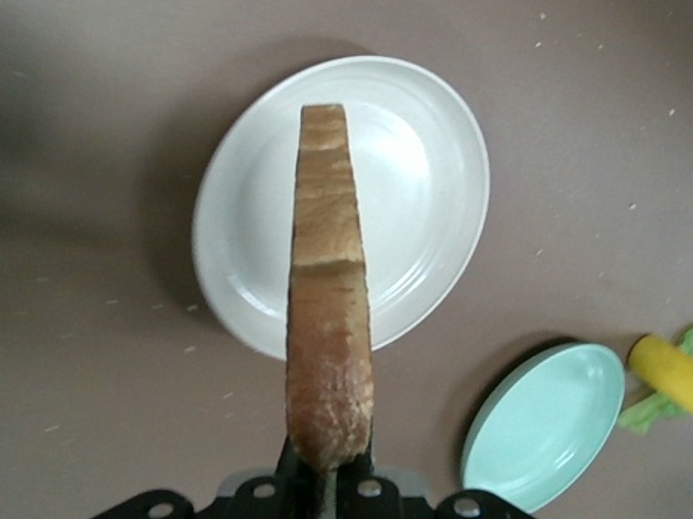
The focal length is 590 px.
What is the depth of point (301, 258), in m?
0.134
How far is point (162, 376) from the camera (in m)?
0.359
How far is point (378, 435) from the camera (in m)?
0.473
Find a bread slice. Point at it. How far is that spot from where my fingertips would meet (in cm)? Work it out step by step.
Where the fingertips would meet: at (330, 444), depth ≈ 16.4 cm
Bread slice: at (329, 353), depth ≈ 11.9 cm
Forward = object depth − fingertip depth = 11.9 − 16.4 = -4.5 cm
Right of the fingertips ≈ 0.3 cm
Down from the fingertips ≈ -3.6 cm
Straight-line distance = √(forward² + right² + down²) = √((-4.5)² + 0.3² + (-3.6)²) = 5.8 cm
